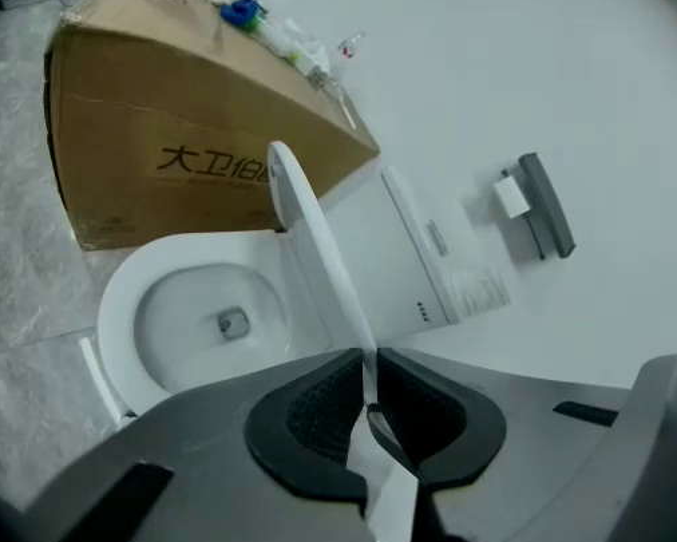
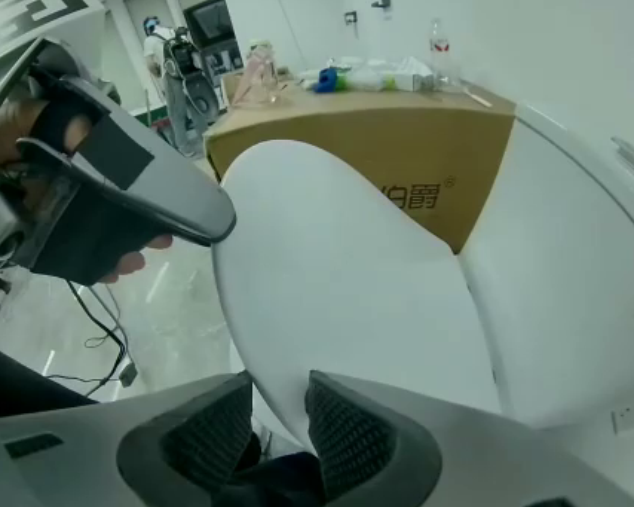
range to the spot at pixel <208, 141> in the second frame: 44.2 centimetres.
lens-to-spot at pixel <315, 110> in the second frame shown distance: 43.9 centimetres.
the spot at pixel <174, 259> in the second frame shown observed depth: 109.2 centimetres.
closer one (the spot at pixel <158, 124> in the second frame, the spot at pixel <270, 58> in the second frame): The spot at pixel <270, 58> in the second frame.
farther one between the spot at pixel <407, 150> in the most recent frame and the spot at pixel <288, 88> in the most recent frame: The spot at pixel <288, 88> in the most recent frame.
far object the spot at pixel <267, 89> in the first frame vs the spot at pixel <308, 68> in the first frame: The spot at pixel <308, 68> in the first frame.
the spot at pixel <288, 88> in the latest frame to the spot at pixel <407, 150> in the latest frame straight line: 51.8 centimetres.
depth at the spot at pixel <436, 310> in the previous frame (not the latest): 36.4 centimetres.
